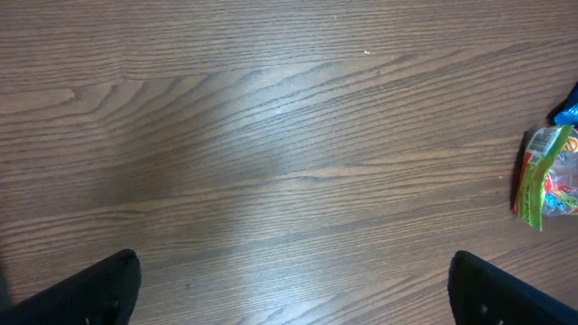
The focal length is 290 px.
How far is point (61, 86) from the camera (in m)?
0.284
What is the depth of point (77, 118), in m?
0.290
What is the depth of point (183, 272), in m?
0.330
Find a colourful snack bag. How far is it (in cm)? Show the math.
Position in the image: (546, 198)
Edge pixels: (545, 127), (545, 215)
Span in pixels = 215 − 127 = 88 px
True span ≈ 12.1 cm
Depth = focal length × true span / span in pixels = 290 × 12.1 / 88 = 39.9 cm
